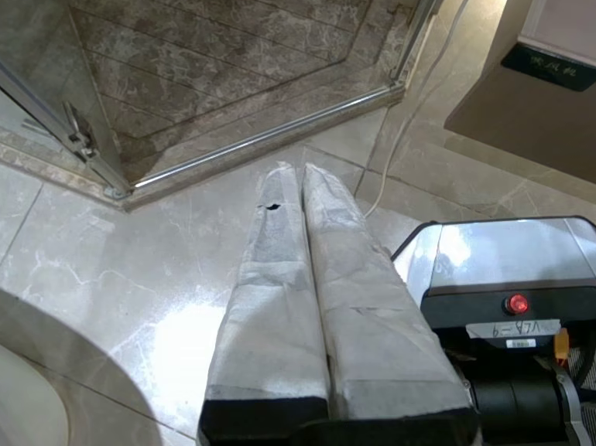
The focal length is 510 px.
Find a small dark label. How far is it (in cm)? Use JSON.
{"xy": [553, 67], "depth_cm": 54.2}
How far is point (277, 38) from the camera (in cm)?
102.1
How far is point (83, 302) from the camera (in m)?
0.91
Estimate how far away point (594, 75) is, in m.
0.53
